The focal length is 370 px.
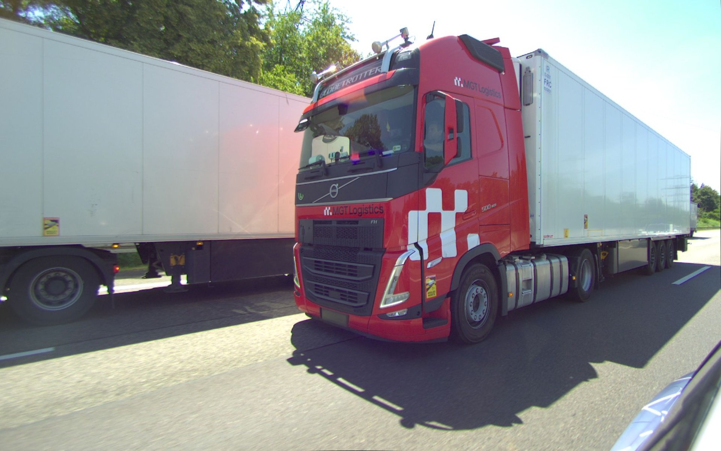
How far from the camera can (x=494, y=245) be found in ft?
15.6

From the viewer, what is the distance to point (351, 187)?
516 centimetres

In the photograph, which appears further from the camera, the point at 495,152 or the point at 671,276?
the point at 671,276

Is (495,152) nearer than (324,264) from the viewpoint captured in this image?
Yes

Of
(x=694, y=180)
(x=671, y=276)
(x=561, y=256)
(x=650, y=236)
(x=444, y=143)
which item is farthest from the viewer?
(x=694, y=180)

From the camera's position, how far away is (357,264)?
16.5 feet

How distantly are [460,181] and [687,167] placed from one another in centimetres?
1384

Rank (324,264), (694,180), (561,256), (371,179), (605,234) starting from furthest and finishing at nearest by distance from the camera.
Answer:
(694,180)
(605,234)
(561,256)
(324,264)
(371,179)

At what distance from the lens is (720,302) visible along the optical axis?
22.0 feet

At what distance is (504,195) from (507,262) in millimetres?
927

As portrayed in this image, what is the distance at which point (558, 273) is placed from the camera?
6203 mm

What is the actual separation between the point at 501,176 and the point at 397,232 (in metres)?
1.70

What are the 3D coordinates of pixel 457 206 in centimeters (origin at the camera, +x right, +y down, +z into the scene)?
(121, -17, 439)

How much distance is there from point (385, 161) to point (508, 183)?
5.90 ft

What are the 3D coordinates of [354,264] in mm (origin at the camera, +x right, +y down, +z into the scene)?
(-13, 572, 5139)

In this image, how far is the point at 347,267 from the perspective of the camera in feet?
17.1

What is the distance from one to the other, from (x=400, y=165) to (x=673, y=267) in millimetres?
12214

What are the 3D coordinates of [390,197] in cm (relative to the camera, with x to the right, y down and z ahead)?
(42, -27, 454)

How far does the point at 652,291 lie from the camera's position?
7906mm

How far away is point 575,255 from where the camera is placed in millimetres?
6874

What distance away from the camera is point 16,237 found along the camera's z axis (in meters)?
4.95

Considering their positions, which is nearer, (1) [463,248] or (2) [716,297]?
(1) [463,248]

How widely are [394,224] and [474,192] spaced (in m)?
1.06
